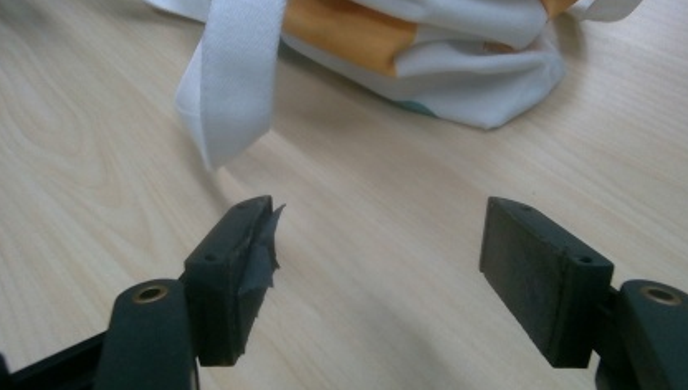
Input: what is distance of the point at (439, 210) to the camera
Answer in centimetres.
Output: roughly 16.7 centimetres
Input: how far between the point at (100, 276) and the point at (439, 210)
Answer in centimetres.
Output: roughly 14.9 centimetres
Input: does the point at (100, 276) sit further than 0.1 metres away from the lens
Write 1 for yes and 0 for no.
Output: 1
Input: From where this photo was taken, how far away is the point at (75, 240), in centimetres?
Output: roughly 15.8 centimetres
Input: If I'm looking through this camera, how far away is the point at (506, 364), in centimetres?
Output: roughly 12.9 centimetres
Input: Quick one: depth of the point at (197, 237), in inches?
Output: roughly 6.3 inches
